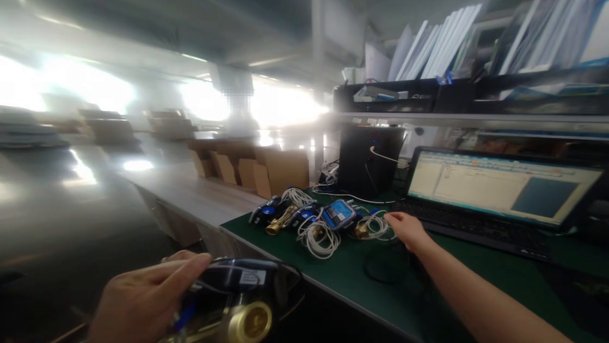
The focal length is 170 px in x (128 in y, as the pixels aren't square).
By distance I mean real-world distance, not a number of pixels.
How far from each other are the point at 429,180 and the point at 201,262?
641mm

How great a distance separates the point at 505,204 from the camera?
40.4 cm

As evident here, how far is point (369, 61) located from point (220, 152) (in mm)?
863

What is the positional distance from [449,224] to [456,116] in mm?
453

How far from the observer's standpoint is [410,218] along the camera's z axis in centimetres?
33.6

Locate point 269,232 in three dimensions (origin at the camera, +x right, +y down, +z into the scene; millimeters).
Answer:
(-96, 238, 537)

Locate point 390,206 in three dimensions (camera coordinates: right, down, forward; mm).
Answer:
(332, 180, 612)

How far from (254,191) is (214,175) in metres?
0.39

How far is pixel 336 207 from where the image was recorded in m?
0.53

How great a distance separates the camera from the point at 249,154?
91.3 cm

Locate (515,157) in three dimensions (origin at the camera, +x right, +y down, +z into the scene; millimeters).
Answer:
(600, -55, 376)

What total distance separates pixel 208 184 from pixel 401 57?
1.19 m

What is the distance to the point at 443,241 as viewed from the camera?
1.392 ft

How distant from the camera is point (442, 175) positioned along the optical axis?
501 mm

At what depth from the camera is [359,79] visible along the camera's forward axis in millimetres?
606

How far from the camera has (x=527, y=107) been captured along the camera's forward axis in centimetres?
32.4

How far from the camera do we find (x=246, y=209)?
72.7 centimetres
